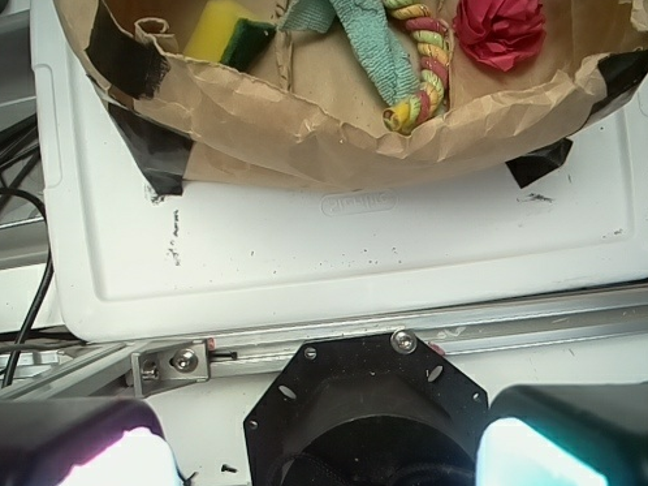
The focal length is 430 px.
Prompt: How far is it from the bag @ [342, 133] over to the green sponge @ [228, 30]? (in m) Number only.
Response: 0.166

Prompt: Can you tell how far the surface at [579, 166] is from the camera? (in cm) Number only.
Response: 28.7

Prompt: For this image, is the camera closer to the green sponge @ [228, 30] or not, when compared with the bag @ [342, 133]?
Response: no

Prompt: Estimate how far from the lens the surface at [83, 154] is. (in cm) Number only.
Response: 28.8

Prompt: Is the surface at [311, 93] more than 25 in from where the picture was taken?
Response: no

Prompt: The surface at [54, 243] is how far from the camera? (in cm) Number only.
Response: 28.1

